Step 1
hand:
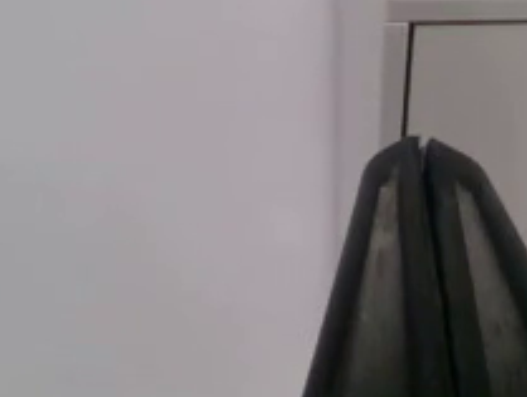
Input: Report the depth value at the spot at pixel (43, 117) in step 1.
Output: Somewhere near 0.742 m.
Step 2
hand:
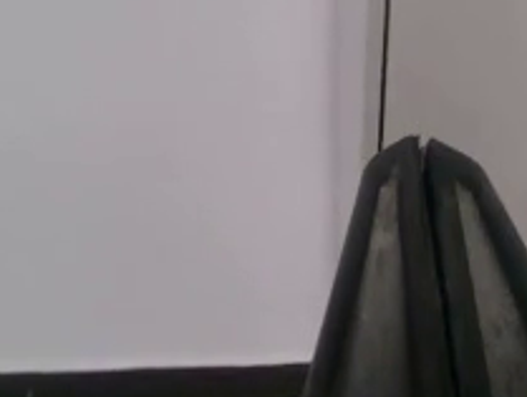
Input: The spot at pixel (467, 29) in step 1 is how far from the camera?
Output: Estimated at 0.340 m.
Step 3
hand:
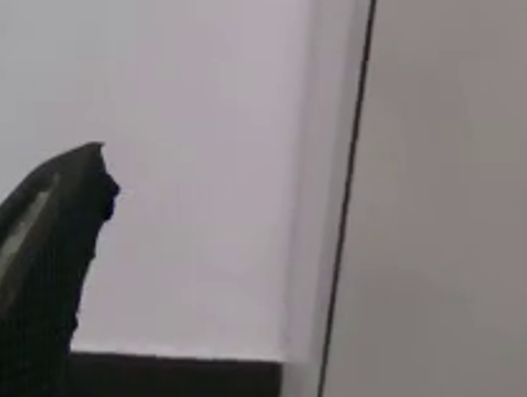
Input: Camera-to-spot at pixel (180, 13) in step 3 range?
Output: Looks like 0.767 m.
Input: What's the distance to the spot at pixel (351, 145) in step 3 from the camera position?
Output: The depth is 0.504 m.
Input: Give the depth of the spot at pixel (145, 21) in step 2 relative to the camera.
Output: 0.811 m from the camera.
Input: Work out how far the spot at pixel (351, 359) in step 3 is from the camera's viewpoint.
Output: Around 0.595 m.
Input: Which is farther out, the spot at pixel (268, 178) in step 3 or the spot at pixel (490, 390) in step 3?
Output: The more distant is the spot at pixel (268, 178) in step 3.
